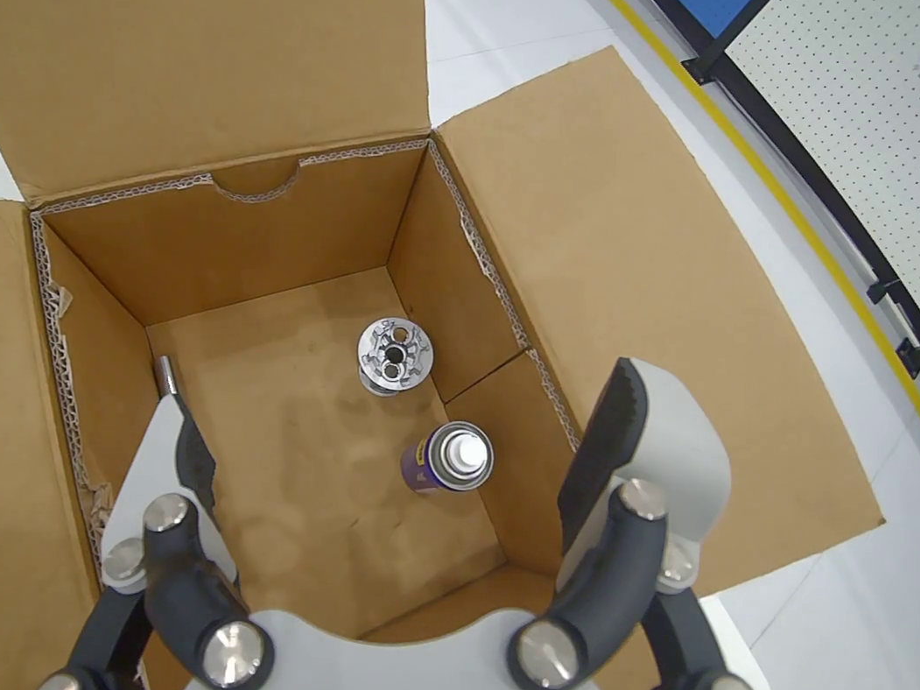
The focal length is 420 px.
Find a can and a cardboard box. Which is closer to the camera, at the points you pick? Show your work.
Can: pixel (452, 458), depth ≈ 25.3 cm
Cardboard box: pixel (200, 76), depth ≈ 20.8 cm
Comparison: 20.8 < 25.3
Closer to the camera: cardboard box
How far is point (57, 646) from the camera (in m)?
0.153
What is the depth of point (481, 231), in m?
0.252
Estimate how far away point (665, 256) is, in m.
0.224
